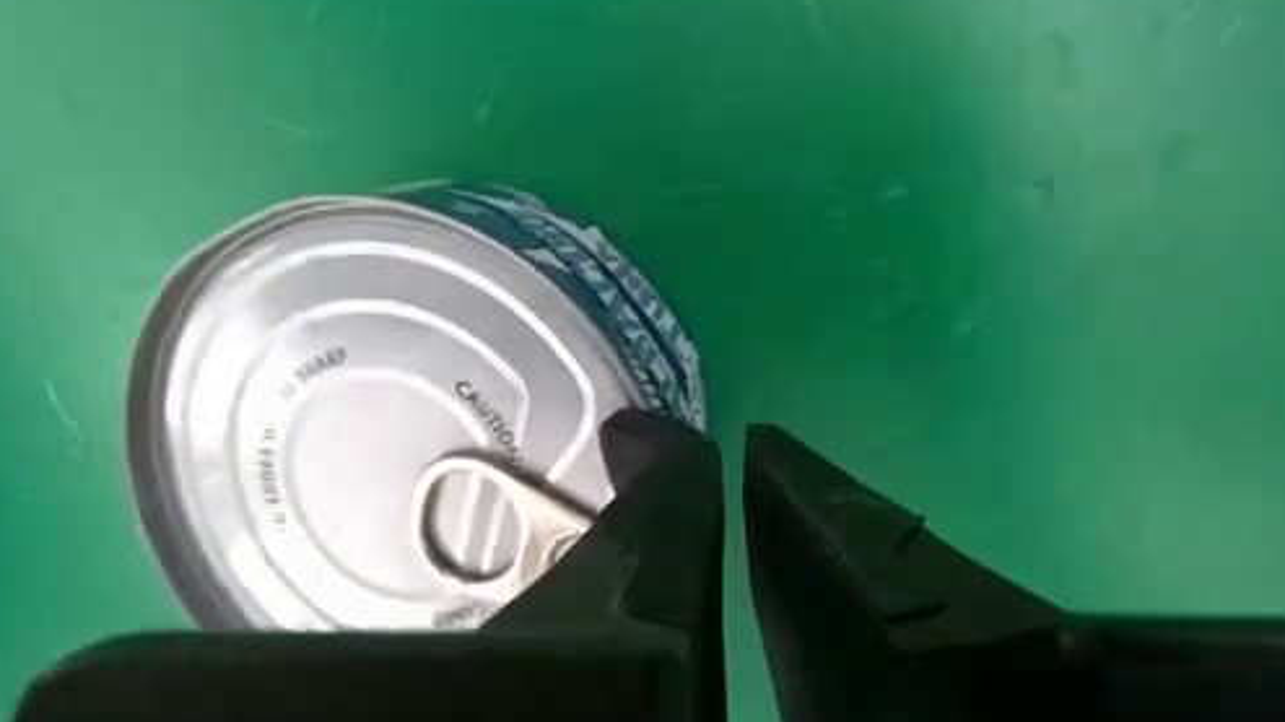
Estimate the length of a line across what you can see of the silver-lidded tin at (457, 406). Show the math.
True span ≈ 8.7 cm
Opposite edges: (128, 406), (702, 406)
Span in the image = 702 - 128 = 574 px
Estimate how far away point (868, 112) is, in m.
0.12
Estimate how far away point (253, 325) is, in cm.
11.9
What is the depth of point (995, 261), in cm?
11.5
